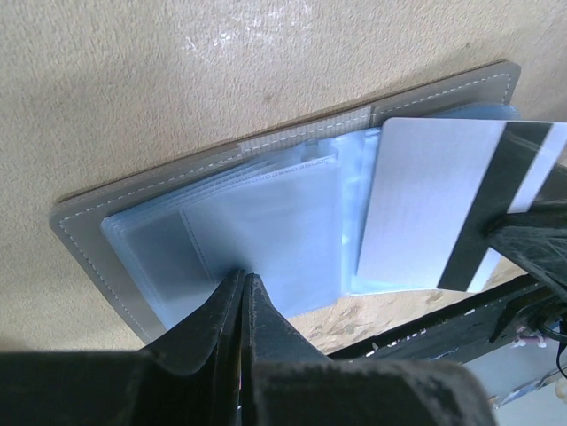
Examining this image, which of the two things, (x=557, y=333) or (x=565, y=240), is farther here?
(x=557, y=333)

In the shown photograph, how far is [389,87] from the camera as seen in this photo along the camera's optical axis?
0.124m

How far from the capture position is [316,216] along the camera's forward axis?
139mm

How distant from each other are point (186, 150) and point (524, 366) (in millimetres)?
613

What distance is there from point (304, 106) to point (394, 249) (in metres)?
0.077

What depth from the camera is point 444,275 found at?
0.544 feet

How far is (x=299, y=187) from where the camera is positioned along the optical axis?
0.128 m

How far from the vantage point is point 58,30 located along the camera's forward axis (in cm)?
7.8

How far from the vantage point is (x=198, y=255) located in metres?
0.133

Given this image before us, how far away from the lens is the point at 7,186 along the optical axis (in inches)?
3.76

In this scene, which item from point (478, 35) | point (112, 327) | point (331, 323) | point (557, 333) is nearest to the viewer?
point (478, 35)

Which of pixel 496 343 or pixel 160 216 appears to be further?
pixel 496 343

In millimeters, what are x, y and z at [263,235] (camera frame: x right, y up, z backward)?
(-7, -8, -136)

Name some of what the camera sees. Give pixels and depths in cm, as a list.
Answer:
- card (432, 196): 14.1 cm

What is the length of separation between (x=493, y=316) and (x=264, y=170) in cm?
30.0

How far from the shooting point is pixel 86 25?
7.9cm

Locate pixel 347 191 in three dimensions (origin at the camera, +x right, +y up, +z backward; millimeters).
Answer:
(23, 8, -140)
